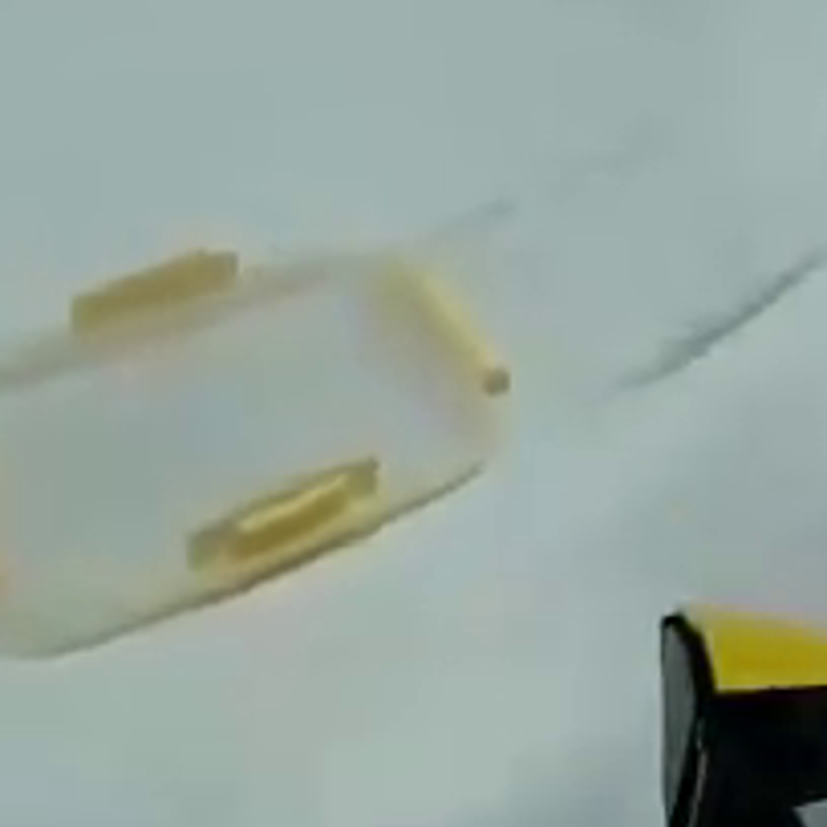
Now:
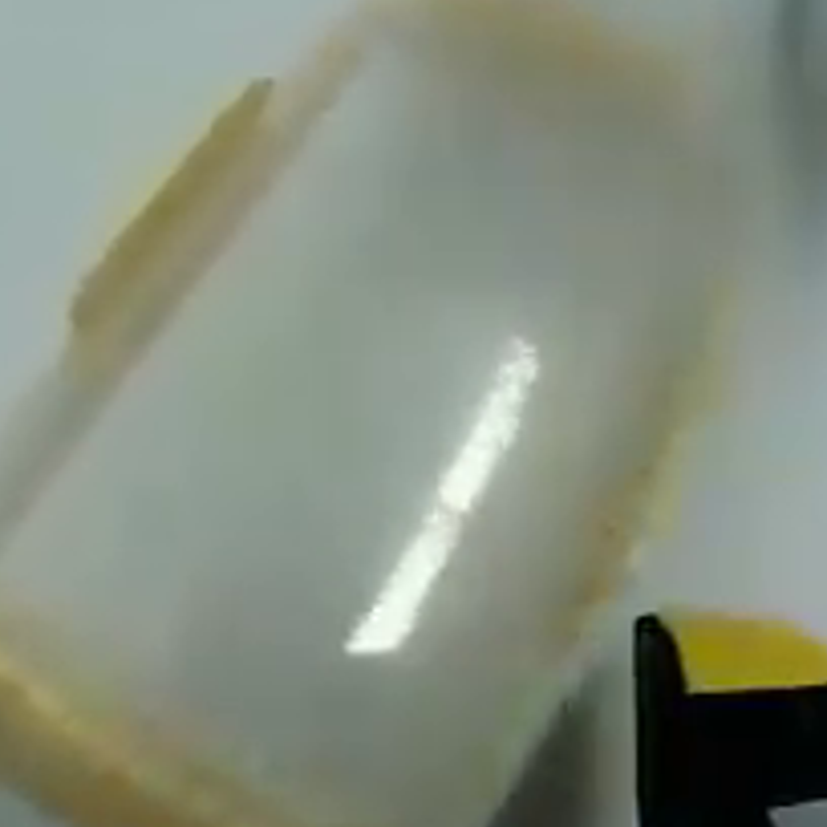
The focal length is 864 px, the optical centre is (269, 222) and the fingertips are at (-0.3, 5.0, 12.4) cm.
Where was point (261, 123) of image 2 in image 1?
[231, 282]
